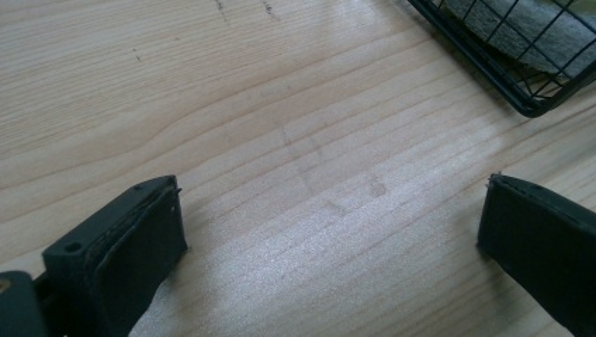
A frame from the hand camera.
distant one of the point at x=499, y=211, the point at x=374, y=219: the point at x=374, y=219
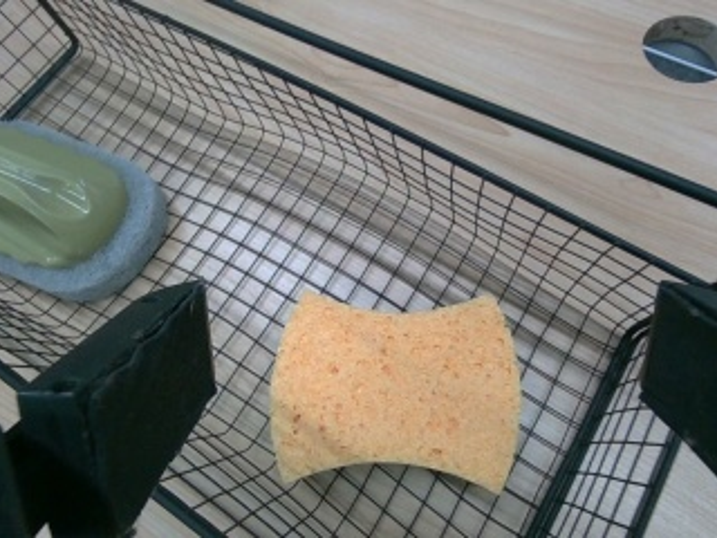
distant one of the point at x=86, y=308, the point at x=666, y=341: the point at x=86, y=308
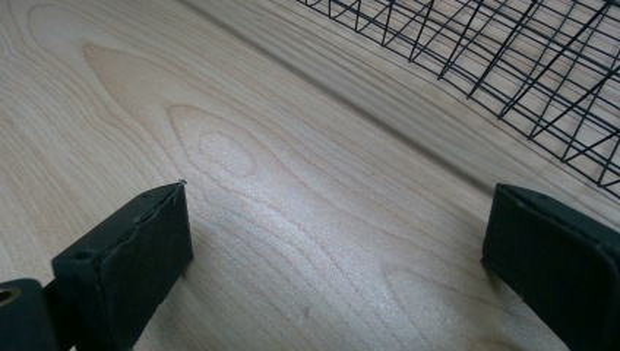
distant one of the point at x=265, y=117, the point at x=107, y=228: the point at x=265, y=117
